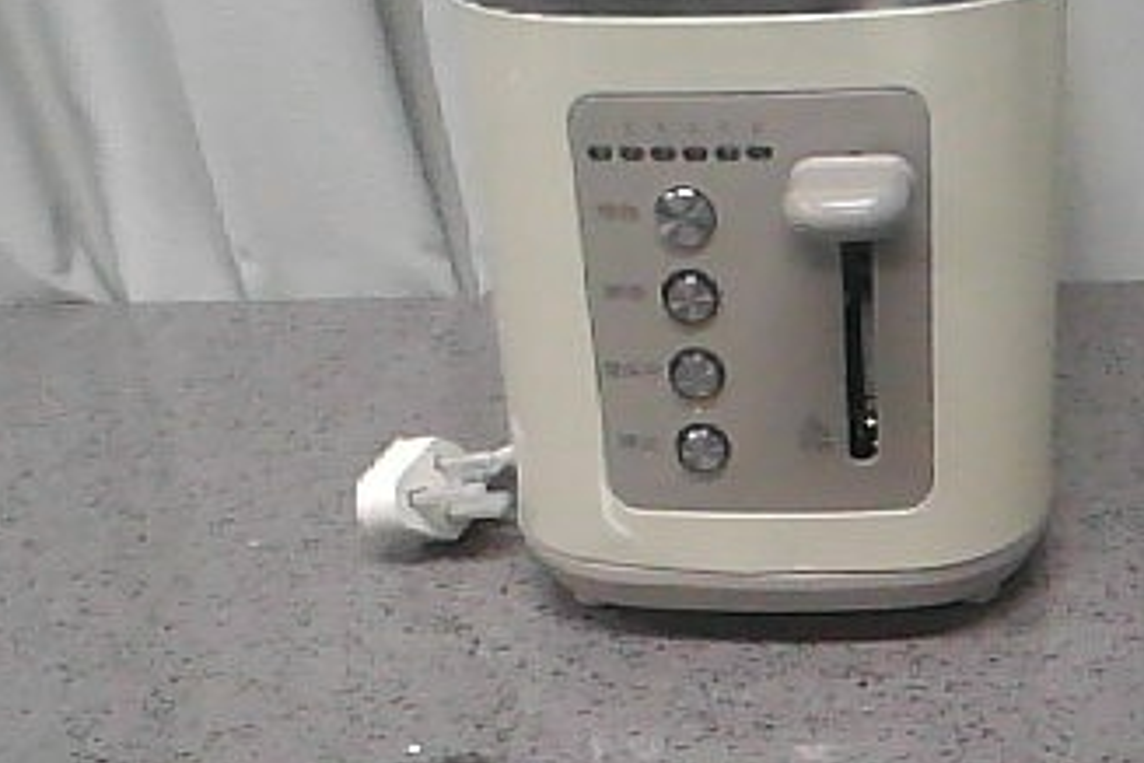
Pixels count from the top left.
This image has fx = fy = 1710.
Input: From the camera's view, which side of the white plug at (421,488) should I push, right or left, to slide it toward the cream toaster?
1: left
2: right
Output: 1
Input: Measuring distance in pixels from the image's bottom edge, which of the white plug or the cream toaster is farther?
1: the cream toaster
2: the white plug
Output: 1
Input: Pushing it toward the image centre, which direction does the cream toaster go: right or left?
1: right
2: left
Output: 2
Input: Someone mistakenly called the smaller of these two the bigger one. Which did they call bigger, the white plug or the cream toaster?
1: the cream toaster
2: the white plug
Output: 2
